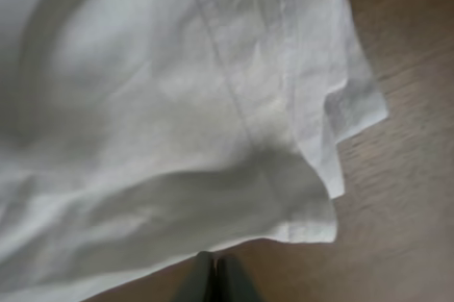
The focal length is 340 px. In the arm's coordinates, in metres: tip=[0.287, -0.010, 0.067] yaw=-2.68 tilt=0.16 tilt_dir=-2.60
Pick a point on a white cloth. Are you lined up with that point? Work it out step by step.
White cloth: at (129, 96)
Where the gripper would land: (191, 153)
Error right in the picture ≈ -0.026 m
Error up in the picture ≈ 0.030 m
Picture right, in the arm's axes = (cos(yaw), sin(yaw)) = (cos(-2.68), sin(-2.68)) = (-0.895, -0.445)
Picture up, in the arm's axes = (-sin(yaw), cos(yaw)) = (0.445, -0.895)
Move = error right × picture right + error up × picture up = -0.026 × (-0.895, -0.445) + 0.030 × (0.445, -0.895) = (0.037, -0.015) m
Goal = tip + move = (0.287, -0.010) + (0.037, -0.015) = (0.324, -0.025) m
Distance to move = √(0.037² + (-0.015)²) = 0.040 m
Lined up (within 0.02 m)? 0.040 ≥ 0.02, so no
